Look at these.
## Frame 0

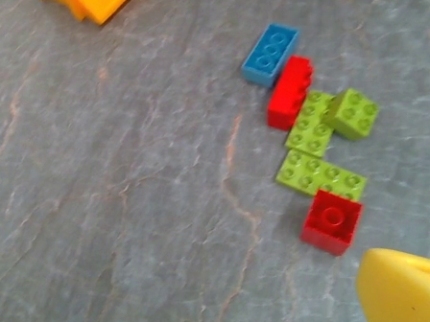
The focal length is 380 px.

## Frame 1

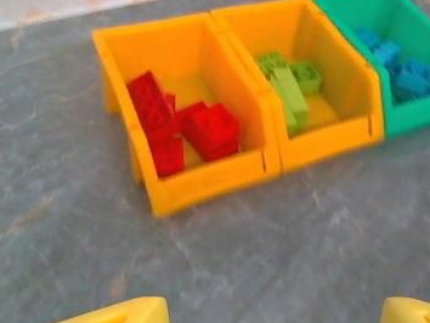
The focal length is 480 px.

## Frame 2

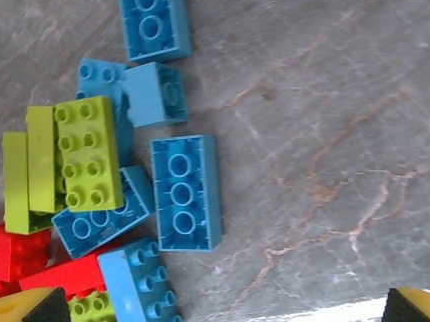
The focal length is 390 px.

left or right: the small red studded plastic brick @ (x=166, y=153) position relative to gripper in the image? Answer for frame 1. left
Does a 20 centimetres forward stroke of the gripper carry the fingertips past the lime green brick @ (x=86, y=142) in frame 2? yes
